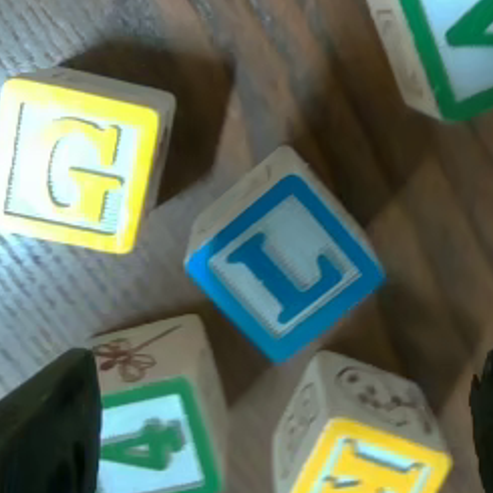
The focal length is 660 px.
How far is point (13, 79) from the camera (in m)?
0.122
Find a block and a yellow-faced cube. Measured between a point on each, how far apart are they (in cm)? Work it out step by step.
Block: pixel (284, 266), depth ≈ 13.2 cm
Yellow-faced cube: pixel (361, 449), depth ≈ 14.2 cm
Gap across the image ≈ 4.5 cm
Depth gap = 14.2 - 13.2 = 1.0 cm
Distance = sqrt(gap across the image^2 + depth gap^2) = sqrt(4.5^2 + 1.0^2) = 4.6 cm
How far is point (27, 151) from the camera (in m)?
0.125
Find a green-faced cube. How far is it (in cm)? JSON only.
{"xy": [471, 17], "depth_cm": 12.4}
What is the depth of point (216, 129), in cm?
15.6
